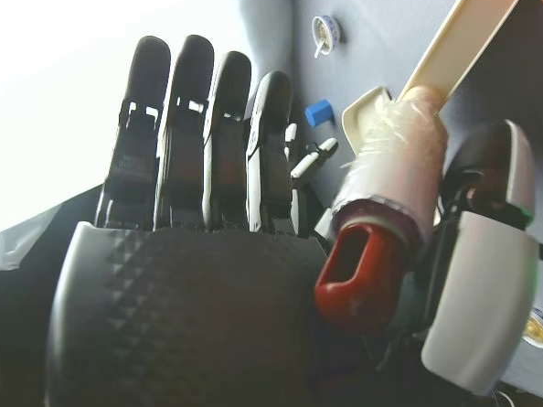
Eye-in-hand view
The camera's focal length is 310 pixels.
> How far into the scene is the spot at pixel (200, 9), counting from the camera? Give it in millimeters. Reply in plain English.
Maybe 494 mm.
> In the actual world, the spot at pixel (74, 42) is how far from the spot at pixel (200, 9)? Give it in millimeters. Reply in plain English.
Estimated: 194 mm.
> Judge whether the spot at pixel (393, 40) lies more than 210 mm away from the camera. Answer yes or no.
yes
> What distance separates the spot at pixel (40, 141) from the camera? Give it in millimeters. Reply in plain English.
Estimated at 534 mm.
